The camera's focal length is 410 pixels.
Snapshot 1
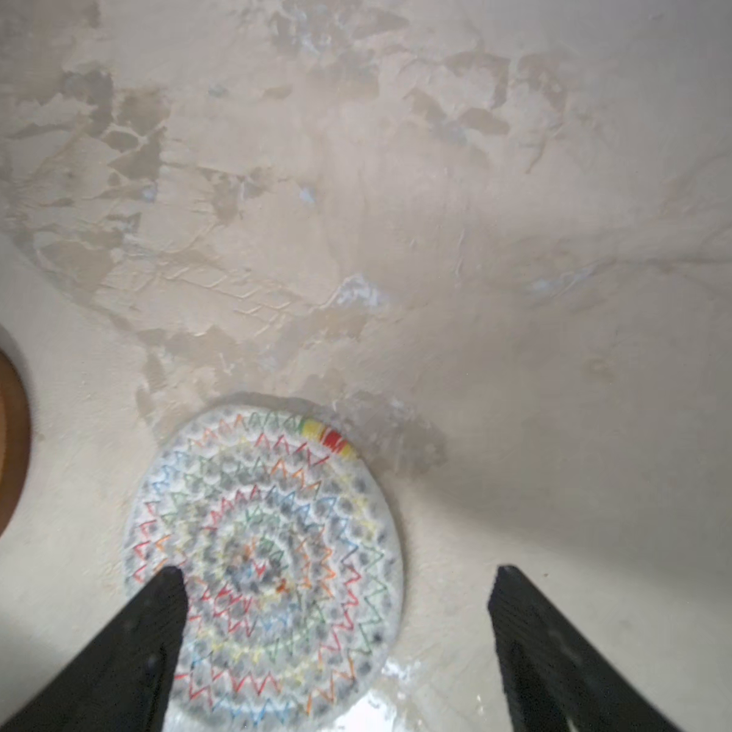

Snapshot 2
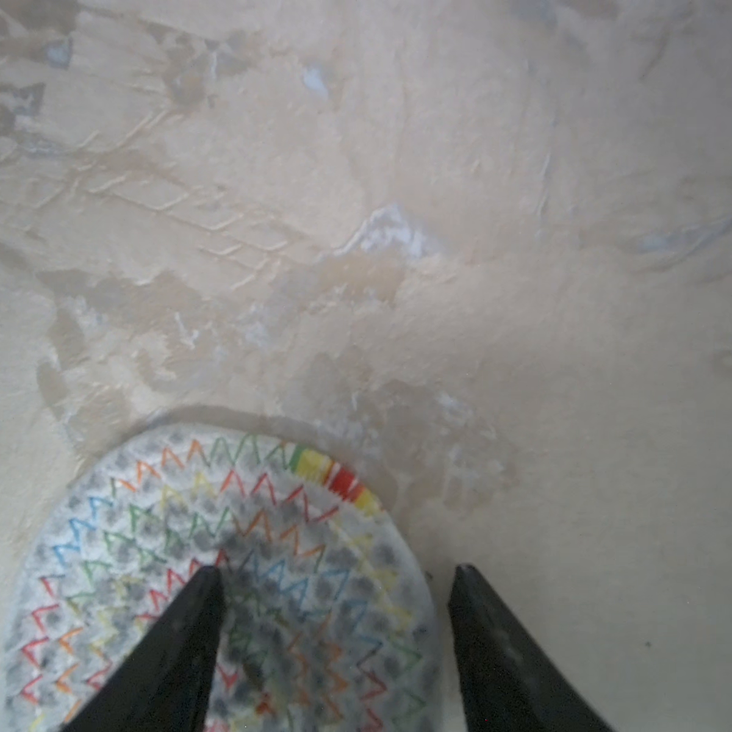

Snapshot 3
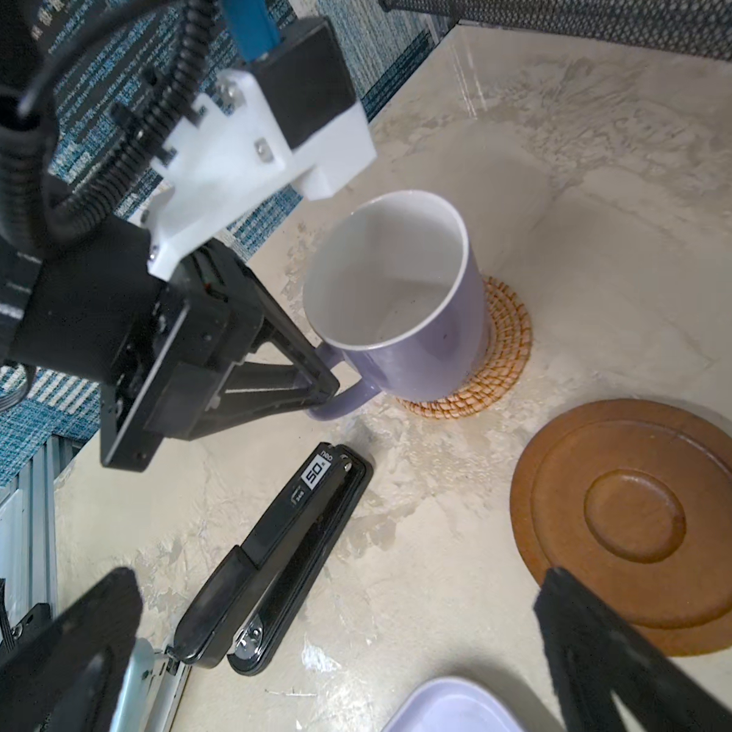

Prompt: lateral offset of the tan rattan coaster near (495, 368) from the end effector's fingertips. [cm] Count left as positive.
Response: -10.5

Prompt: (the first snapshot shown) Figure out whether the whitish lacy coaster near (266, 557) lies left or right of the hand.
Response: left

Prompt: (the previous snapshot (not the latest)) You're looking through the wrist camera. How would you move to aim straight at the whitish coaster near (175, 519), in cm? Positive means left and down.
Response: 3.8, -1.1

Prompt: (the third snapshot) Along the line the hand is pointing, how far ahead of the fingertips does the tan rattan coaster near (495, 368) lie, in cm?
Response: 17.6

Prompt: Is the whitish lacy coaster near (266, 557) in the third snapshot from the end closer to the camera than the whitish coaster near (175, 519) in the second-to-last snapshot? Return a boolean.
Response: False

